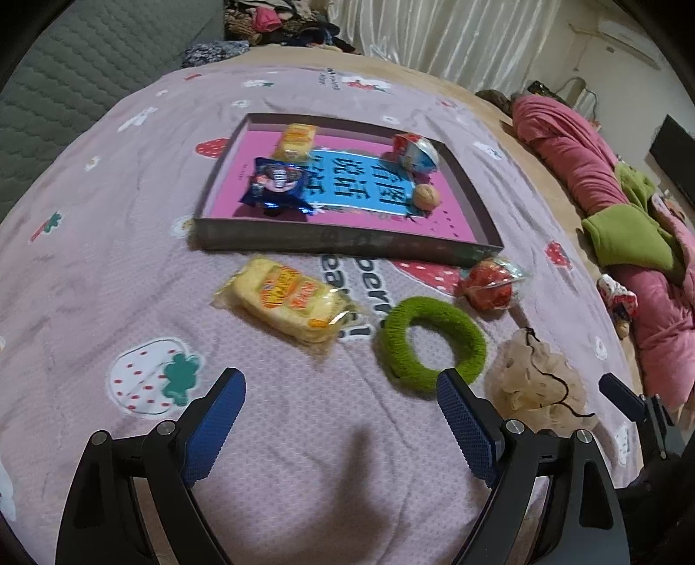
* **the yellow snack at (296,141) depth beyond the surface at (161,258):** 8.2 cm
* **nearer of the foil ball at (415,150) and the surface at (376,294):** the surface at (376,294)
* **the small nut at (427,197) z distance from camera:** 27.0 cm
